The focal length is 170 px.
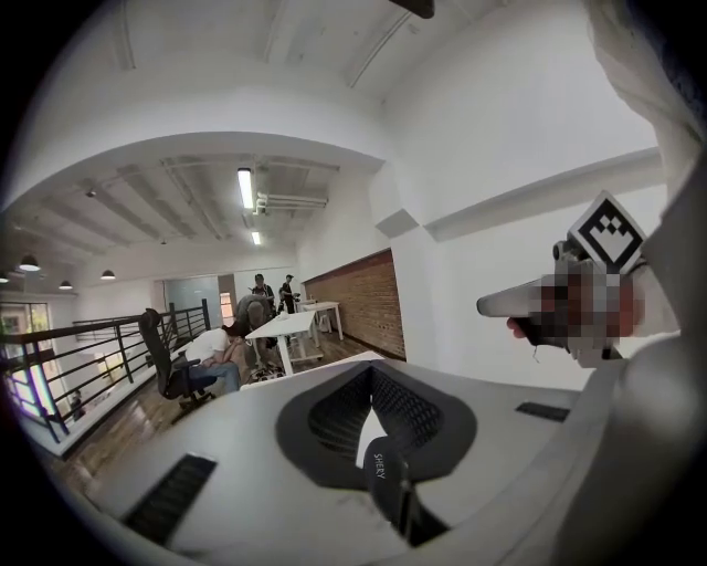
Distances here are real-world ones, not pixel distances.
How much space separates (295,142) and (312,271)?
8.558 ft

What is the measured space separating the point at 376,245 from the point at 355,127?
1.128m

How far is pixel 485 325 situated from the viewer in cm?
95.7

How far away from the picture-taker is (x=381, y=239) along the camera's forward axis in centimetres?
166.7

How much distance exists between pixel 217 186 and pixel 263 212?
85.6 cm

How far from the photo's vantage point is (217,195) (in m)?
1.918

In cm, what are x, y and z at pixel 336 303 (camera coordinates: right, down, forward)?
(-39.2, 38.5, 284.5)

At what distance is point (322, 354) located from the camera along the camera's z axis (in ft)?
7.302

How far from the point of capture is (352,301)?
2470 millimetres

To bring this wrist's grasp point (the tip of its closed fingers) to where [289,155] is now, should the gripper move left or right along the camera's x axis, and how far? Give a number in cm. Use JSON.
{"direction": "left", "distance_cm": 51.8}

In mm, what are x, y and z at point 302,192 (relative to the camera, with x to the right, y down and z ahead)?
(-965, -1499, 2556)

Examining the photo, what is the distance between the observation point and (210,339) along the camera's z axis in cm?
110.3

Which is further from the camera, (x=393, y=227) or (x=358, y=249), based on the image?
(x=358, y=249)

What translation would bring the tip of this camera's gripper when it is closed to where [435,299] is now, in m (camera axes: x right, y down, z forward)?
(0.571, 0.081, 1.081)

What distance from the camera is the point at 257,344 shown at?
189.3 cm

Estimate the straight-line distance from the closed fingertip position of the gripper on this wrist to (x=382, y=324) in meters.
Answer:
1.954

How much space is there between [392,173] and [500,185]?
777 millimetres

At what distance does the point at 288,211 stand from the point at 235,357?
2598mm

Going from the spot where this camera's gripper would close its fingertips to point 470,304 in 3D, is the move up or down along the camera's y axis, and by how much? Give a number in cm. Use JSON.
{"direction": "down", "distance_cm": 11.1}

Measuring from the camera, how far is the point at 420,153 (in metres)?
1.054

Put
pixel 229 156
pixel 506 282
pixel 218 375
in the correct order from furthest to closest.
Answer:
1. pixel 229 156
2. pixel 218 375
3. pixel 506 282

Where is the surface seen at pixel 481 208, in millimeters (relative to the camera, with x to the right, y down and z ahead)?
(773, -463, 871)

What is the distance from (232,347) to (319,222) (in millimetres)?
2300

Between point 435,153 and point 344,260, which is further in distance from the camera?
point 344,260

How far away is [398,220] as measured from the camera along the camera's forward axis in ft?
4.181

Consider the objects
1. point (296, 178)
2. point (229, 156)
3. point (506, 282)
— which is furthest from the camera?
point (296, 178)
